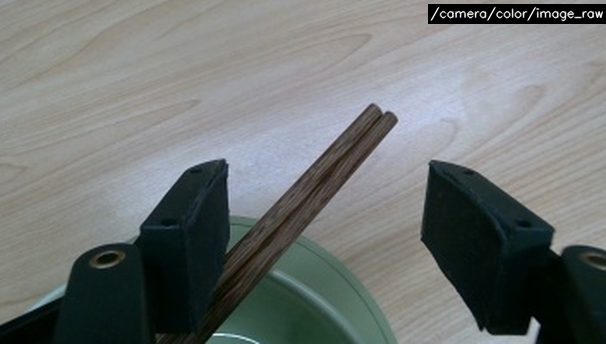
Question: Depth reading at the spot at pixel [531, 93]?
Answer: roughly 7.5 in

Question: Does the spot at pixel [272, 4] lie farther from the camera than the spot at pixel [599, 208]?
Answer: yes

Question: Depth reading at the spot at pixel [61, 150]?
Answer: roughly 7.2 in

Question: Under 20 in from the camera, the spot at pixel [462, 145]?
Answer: yes

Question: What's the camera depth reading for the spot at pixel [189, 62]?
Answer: roughly 7.8 in

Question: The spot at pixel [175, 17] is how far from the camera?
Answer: roughly 8.1 in

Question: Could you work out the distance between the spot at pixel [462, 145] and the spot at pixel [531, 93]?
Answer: roughly 1.9 in

